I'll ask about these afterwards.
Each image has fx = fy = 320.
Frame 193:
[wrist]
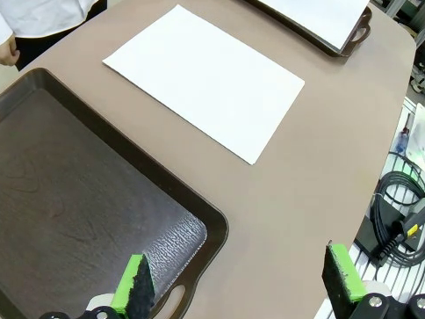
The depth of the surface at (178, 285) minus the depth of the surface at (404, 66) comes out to -31 cm.
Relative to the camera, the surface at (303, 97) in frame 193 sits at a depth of 55 cm.
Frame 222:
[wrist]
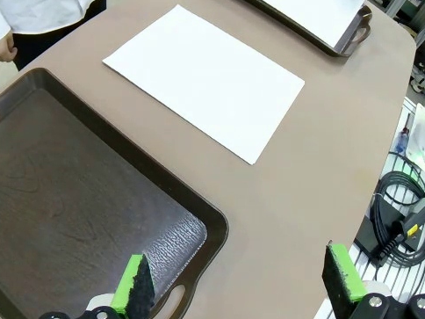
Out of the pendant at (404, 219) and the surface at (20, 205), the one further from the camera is the pendant at (404, 219).
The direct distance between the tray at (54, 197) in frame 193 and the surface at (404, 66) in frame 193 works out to 81 cm.
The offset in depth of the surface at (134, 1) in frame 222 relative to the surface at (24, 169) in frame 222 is 18 cm.
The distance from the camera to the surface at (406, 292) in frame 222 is 58 cm.
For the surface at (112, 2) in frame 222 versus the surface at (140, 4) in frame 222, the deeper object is the surface at (112, 2) in frame 222.
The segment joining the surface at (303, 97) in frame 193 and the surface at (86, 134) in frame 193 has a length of 37 cm.
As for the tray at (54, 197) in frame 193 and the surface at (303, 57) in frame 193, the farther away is the surface at (303, 57) in frame 193.
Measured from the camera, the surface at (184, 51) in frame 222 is 54 cm away.
